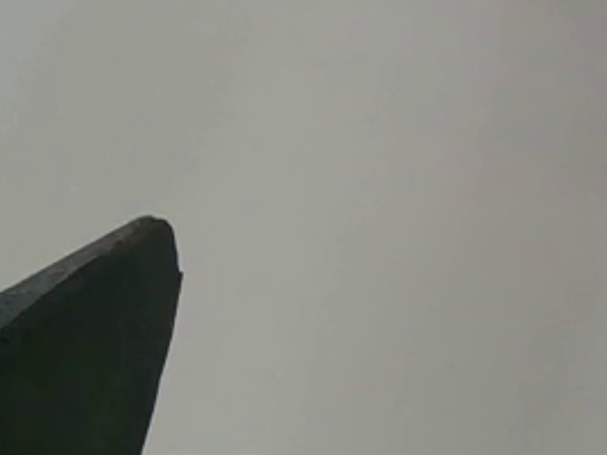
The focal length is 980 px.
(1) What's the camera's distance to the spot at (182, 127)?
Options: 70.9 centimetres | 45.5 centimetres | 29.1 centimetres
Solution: 45.5 centimetres
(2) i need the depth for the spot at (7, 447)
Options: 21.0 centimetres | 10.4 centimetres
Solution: 10.4 centimetres
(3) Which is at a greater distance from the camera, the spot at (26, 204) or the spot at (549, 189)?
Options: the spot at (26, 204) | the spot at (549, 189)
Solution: the spot at (26, 204)
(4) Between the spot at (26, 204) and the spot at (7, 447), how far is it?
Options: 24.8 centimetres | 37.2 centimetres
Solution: 37.2 centimetres
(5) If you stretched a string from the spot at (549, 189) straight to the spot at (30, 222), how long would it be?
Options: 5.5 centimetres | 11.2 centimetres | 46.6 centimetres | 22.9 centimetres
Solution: 22.9 centimetres
